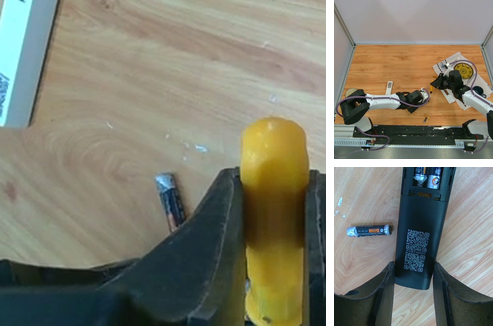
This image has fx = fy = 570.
Looking through the camera, the yellow-handled screwdriver seen at (273, 165) is about 12.3 cm away.
Looking through the camera, the white remote seen at (28, 17) is about 39.7 cm away.
Looking through the camera, point (130, 162) is about 35.4 cm away.
Looking through the camera, point (30, 111) is about 43.0 cm away.
Looking through the camera, point (295, 116) is about 26.4 cm away.
